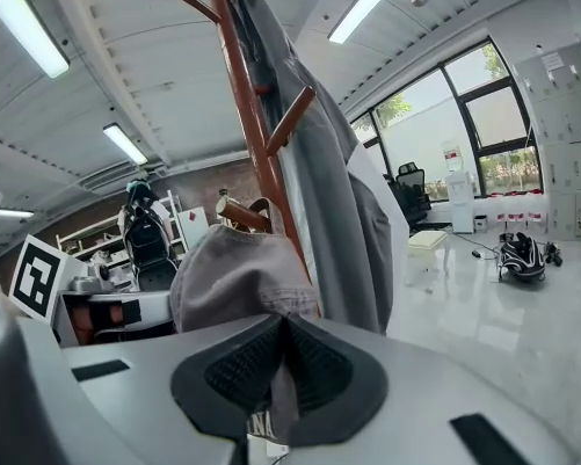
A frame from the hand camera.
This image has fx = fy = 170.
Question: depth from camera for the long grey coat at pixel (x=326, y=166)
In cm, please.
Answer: 24.3

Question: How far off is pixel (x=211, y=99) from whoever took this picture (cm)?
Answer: 216.1

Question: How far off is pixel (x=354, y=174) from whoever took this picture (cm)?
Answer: 26.2

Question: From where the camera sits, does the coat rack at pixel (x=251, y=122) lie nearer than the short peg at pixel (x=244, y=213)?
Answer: Nope.

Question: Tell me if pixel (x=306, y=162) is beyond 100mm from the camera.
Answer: Yep.

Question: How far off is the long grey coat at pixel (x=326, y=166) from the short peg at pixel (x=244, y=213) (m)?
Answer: 0.149

